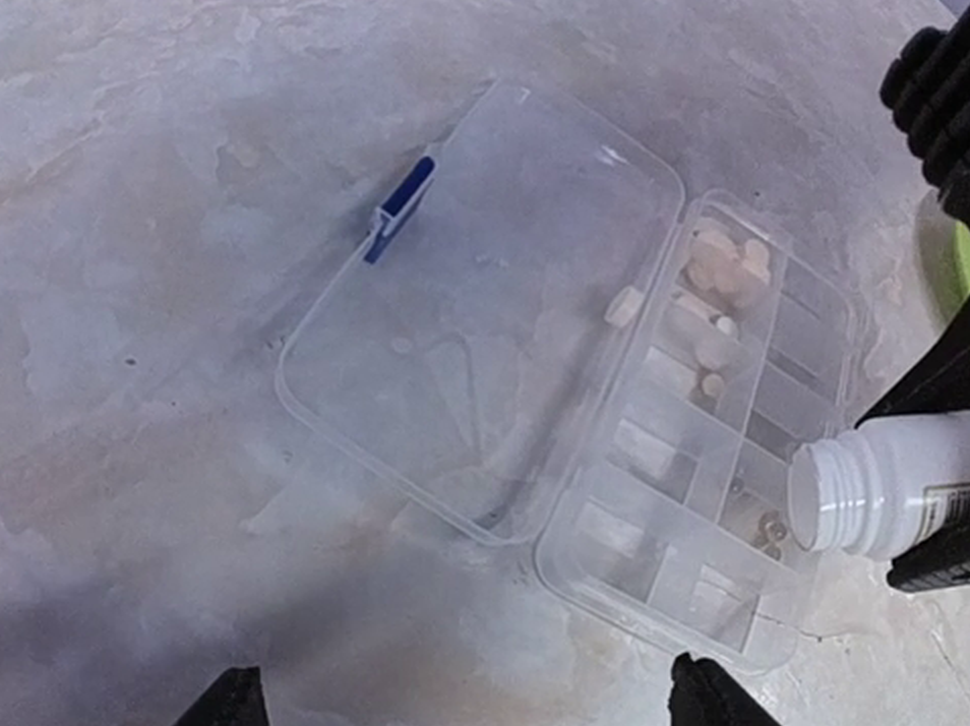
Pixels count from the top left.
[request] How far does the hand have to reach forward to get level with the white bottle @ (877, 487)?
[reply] The white bottle @ (877, 487) is 0.042 m ahead.
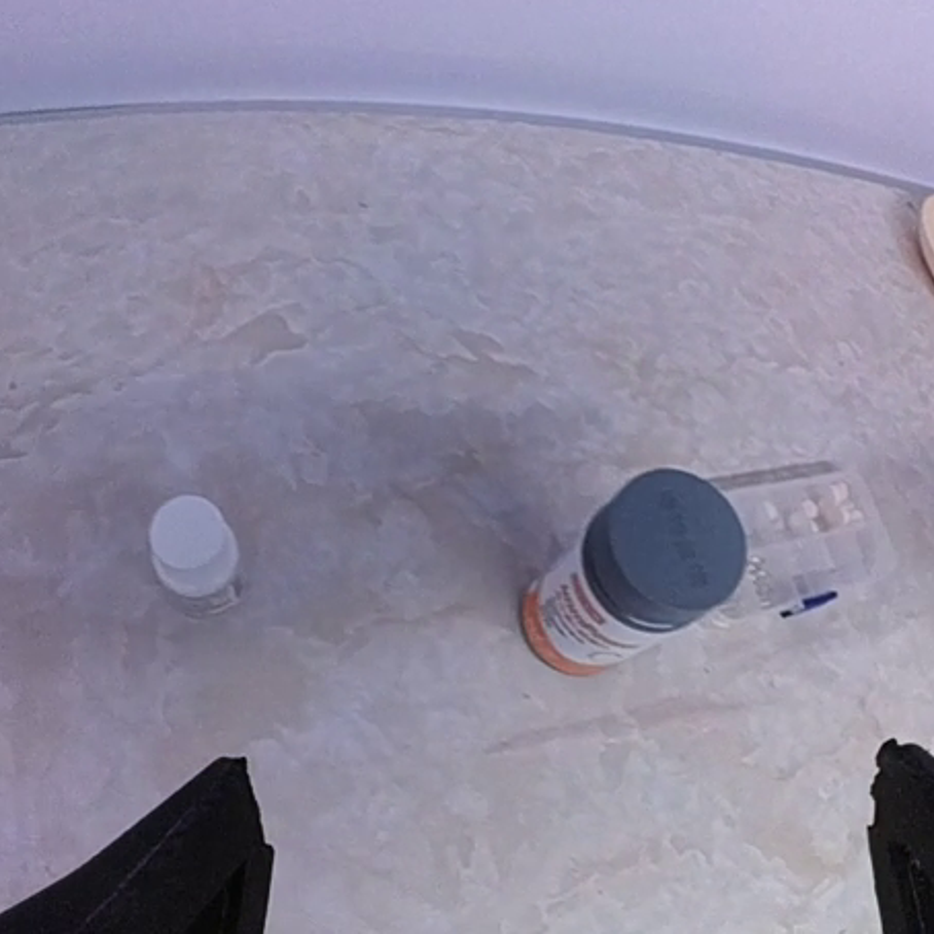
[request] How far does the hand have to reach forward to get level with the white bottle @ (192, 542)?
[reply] The white bottle @ (192, 542) is 0.133 m ahead.
